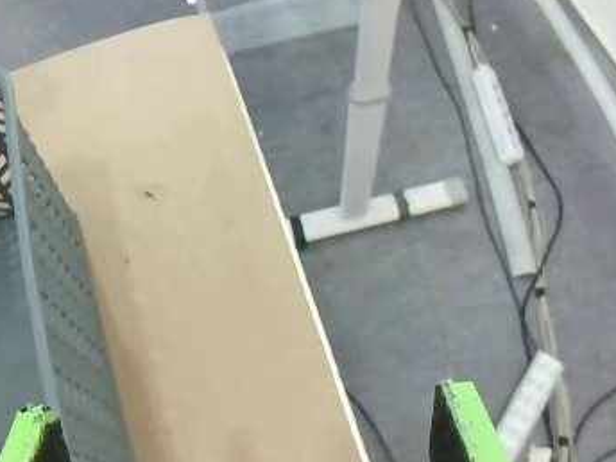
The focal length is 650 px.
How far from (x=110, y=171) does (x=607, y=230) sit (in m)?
1.257

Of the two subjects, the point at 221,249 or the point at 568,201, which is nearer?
the point at 221,249

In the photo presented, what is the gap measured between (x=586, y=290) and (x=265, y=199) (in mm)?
1120

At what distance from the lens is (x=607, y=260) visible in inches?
52.71

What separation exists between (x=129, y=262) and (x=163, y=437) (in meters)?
0.106

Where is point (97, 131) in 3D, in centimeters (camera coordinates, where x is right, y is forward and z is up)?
(-13.8, 41.5, 6.7)

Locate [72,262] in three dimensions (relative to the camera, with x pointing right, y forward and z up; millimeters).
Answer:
(-122, 324, -16)

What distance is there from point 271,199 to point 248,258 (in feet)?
0.131

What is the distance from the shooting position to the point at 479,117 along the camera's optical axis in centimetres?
148.7

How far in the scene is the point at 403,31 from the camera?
1616 millimetres

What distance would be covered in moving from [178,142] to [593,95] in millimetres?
1411

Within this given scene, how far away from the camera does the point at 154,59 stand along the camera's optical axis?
1.445 feet

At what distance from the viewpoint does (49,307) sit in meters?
0.241

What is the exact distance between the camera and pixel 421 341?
4.164 ft

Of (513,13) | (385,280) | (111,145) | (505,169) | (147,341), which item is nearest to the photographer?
(147,341)

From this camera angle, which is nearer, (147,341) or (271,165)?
(147,341)

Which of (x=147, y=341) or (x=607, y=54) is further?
(x=607, y=54)

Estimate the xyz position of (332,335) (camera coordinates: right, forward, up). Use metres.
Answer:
(0.048, 1.274, -0.205)

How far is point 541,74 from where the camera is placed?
1.558 m

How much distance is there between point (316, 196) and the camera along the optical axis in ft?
4.600

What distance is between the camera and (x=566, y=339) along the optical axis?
49.83 inches

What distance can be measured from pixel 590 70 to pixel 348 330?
3.047ft

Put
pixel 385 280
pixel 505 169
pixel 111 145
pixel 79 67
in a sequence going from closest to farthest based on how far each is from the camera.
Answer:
pixel 111 145, pixel 79 67, pixel 385 280, pixel 505 169
